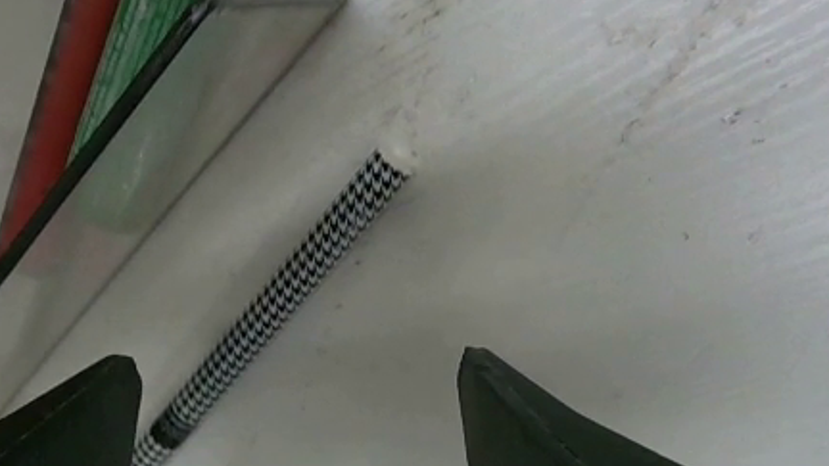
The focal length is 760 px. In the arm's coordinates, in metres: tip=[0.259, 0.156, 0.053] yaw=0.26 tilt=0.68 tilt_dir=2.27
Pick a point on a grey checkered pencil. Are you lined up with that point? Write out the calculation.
Grey checkered pencil: at (273, 300)
Spot straight below the gripper: (343, 321)
Gap right in the picture: about -0.015 m
Gap up in the picture: about 0.005 m
Picture right, in the arm's axes = (cos(yaw), sin(yaw)) = (cos(0.26), sin(0.26)) = (0.966, 0.257)
Picture up, in the arm's axes = (-sin(yaw), cos(yaw)) = (-0.257, 0.966)
Move = gap right * picture right + gap up * picture up = -0.015 * (0.966, 0.257) + 0.005 * (-0.257, 0.966) = (-0.016, 0.001) m
Target = tip + move = (0.259, 0.156) + (-0.016, 0.001) = (0.243, 0.157) m
Length of the move = sqrt((-0.016)^2 + 0.001^2) = 0.016 m
Lined up (within 0.02 m)? 0.016 < 0.02, so yes
